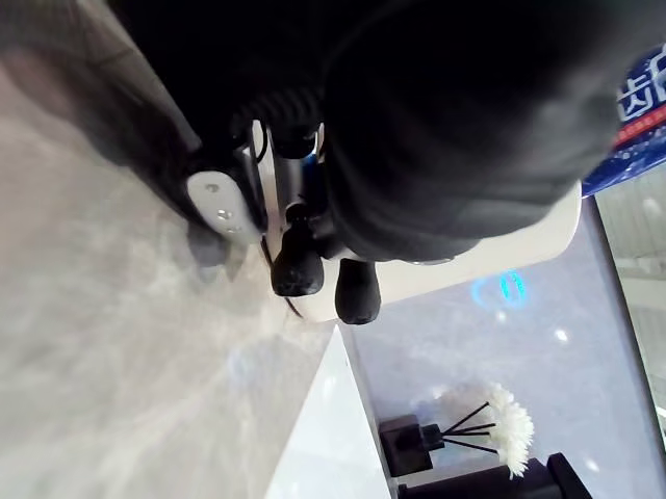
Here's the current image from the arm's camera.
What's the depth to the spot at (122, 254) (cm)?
Roughly 7.1cm
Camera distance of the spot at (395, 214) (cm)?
Roughly 6.2cm
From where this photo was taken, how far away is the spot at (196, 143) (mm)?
Roughly 113mm
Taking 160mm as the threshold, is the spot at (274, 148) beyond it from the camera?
No
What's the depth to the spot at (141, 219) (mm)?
Roughly 81mm
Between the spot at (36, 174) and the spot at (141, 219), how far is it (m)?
Roughly 0.028m
